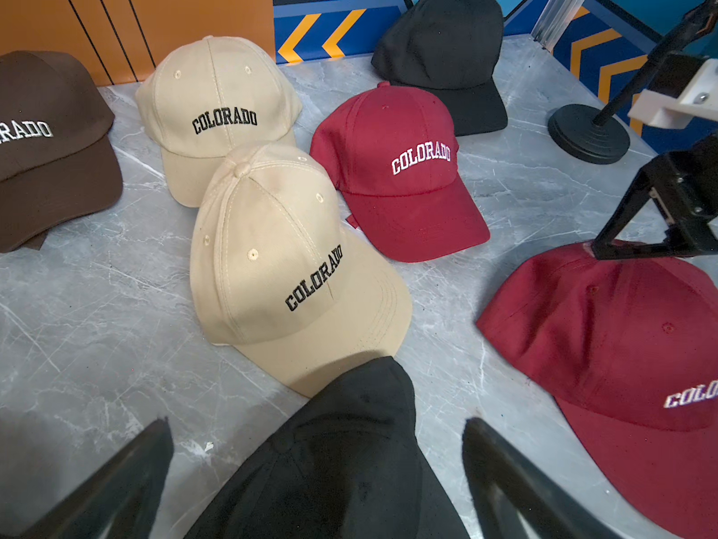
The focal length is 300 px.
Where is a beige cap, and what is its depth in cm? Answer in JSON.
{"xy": [216, 99], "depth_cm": 35.4}
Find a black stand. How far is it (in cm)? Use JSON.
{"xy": [587, 131], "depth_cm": 46.0}
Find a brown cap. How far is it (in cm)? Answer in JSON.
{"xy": [19, 117], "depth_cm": 32.0}
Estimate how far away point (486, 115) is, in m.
0.463
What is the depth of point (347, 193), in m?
0.387
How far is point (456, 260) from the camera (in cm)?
36.4
